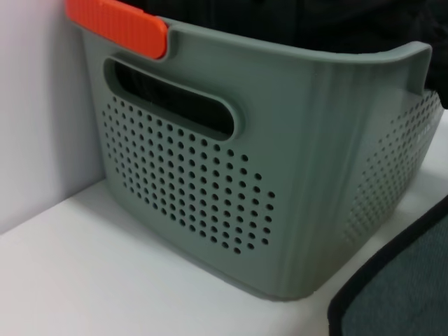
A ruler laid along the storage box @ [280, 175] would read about 29.4 cm.
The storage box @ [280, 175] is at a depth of 26.3 cm.
